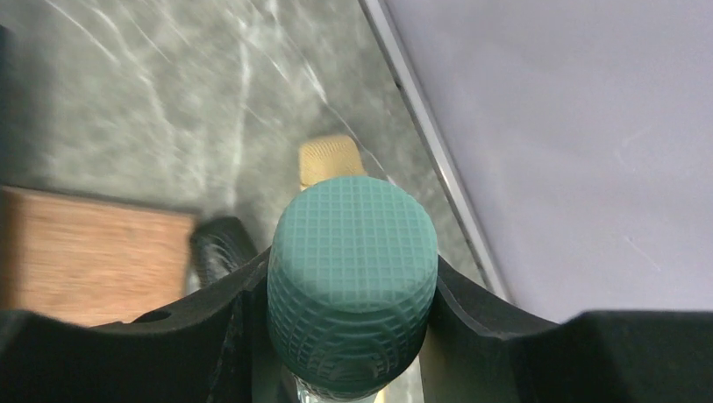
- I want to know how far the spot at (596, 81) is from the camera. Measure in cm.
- 18.4 cm or so.
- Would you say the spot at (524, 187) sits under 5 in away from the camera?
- no
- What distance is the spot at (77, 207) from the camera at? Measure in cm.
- The spot at (77, 207) sits about 24.7 cm away.
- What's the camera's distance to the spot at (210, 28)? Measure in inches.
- About 10.3 in from the camera.
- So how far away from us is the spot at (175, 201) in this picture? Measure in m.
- That's 0.276 m.
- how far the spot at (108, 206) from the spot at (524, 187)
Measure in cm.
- Around 29.7 cm, point to point.
